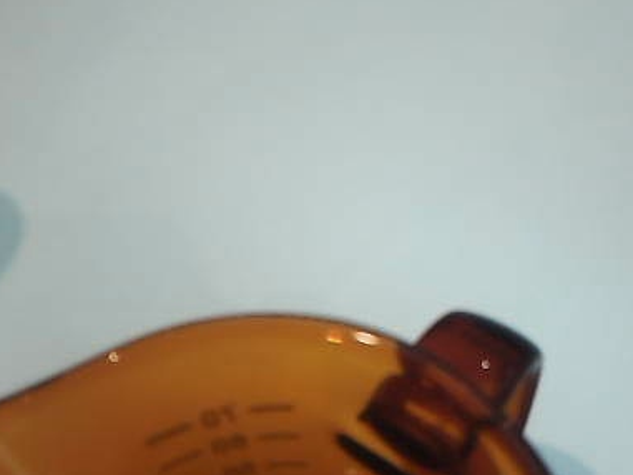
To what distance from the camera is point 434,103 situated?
0.21m

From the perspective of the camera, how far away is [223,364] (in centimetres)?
8.5

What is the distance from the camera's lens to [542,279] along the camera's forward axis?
0.560 feet

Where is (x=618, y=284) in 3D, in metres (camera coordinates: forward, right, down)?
(0.166, 0.068, 0.011)

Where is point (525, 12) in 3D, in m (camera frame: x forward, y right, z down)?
(0.230, 0.065, -0.070)

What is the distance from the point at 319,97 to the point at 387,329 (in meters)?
0.08

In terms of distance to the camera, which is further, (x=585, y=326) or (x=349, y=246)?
(x=349, y=246)

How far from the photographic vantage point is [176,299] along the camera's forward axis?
18.7 cm

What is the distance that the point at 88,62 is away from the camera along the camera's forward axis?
25.6 cm

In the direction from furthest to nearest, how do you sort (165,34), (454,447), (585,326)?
(165,34)
(585,326)
(454,447)

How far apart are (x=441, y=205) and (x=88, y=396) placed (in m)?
0.12

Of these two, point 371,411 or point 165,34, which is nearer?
point 371,411

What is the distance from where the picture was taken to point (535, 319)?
16.5 centimetres

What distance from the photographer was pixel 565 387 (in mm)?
154

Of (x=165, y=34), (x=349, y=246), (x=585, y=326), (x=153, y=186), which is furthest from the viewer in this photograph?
(x=165, y=34)

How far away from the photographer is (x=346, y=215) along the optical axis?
194 mm

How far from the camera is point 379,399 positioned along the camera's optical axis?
0.08 m

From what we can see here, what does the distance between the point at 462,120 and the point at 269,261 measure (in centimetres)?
6.7

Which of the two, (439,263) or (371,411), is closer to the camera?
(371,411)

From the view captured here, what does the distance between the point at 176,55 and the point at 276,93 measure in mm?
42

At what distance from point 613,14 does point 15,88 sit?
19.1cm

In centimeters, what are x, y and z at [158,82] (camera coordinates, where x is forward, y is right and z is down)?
(24.2, -5.0, -4.9)
